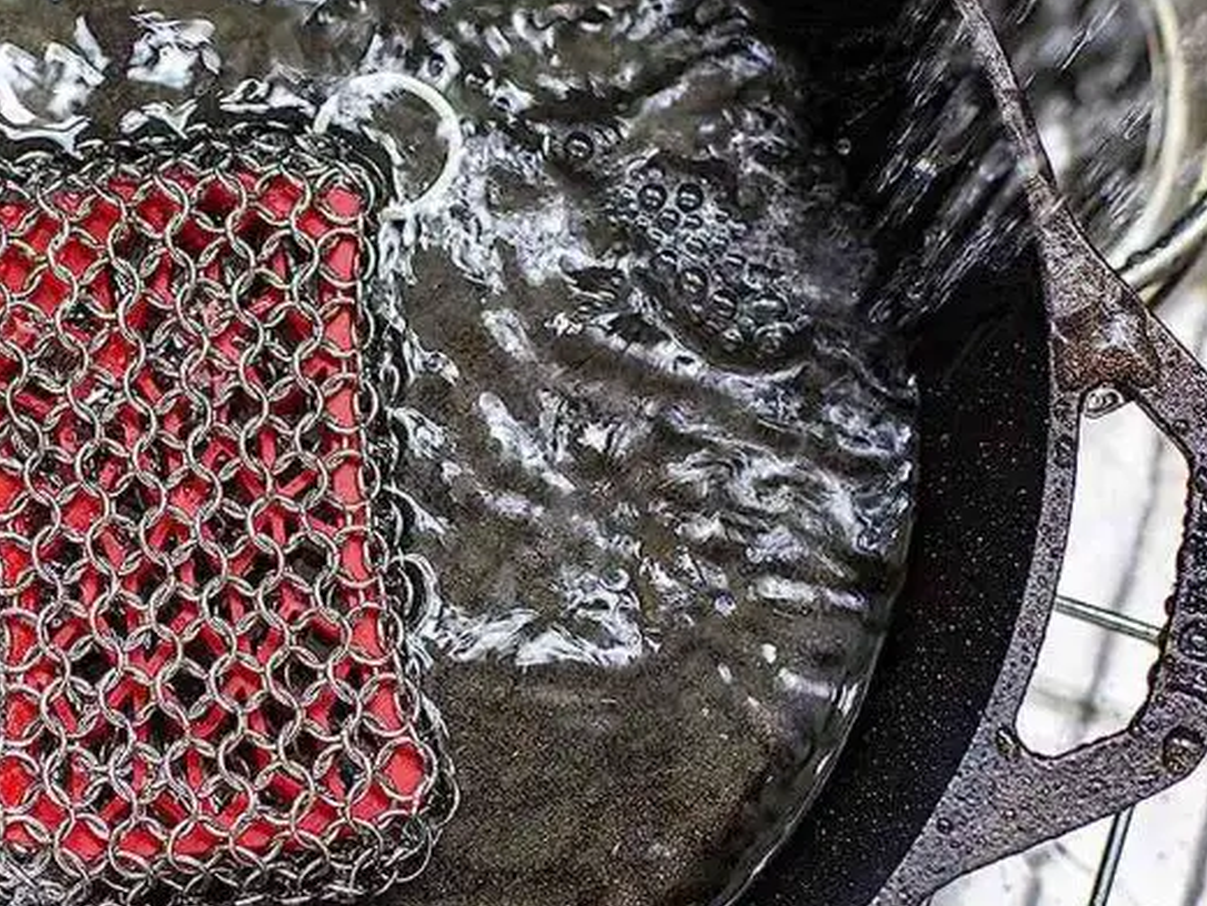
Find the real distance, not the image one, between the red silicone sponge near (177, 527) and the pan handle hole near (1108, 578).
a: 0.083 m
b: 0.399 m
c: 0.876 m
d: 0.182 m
d
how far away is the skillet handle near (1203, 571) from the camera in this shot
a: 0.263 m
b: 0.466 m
b
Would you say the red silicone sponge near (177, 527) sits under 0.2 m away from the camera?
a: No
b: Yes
a
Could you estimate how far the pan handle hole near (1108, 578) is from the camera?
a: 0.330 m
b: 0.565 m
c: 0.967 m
b
